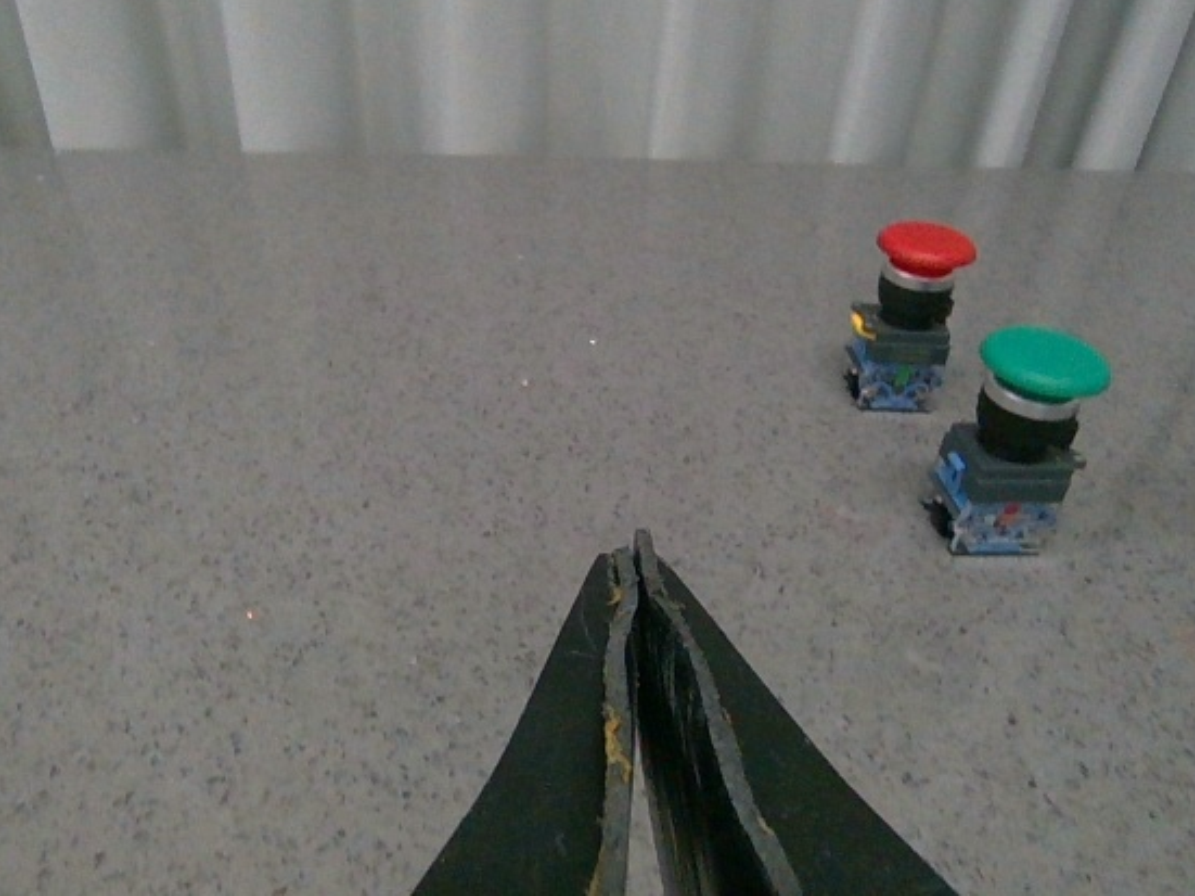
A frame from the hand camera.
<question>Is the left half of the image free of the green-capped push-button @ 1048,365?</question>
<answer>yes</answer>
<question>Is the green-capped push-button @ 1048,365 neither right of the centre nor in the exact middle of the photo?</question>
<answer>no</answer>
